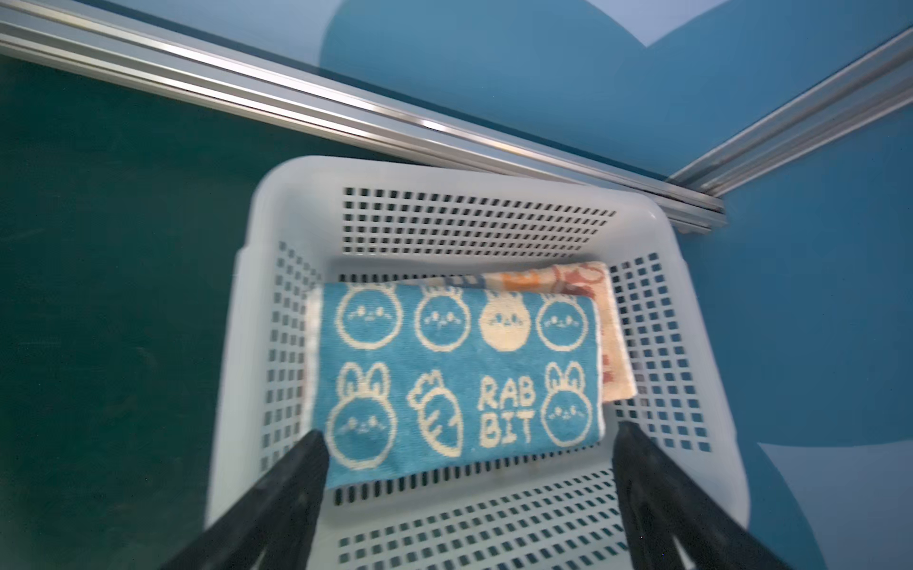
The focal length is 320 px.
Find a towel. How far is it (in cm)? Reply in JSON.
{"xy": [451, 375], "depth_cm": 25.4}
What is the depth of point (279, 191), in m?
0.194
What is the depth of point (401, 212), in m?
0.250
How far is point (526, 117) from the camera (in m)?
0.311
